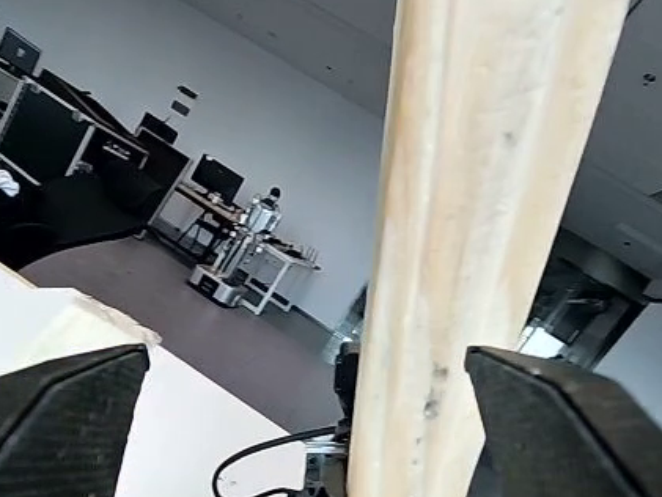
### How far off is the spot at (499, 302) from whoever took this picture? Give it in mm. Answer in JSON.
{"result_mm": 138}

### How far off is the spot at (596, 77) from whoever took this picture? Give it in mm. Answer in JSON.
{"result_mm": 121}

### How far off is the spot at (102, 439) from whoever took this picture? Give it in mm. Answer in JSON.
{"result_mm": 75}

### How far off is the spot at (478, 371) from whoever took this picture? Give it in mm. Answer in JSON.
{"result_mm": 93}

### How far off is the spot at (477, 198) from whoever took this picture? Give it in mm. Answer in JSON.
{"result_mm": 128}

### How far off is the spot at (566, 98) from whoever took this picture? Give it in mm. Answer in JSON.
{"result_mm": 122}

